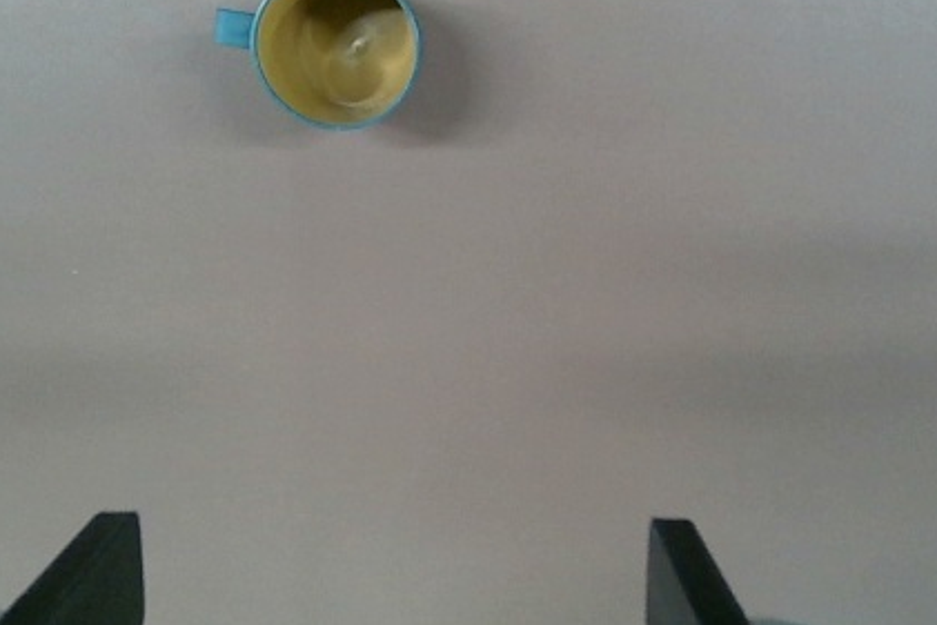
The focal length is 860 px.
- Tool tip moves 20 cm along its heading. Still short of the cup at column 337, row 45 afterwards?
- yes
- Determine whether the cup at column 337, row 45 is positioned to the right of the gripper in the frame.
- no
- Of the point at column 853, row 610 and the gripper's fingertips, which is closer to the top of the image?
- the gripper's fingertips
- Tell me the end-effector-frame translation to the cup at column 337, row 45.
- 5.9 cm left, 12.4 cm up, 36.8 cm forward
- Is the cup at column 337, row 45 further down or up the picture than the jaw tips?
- up
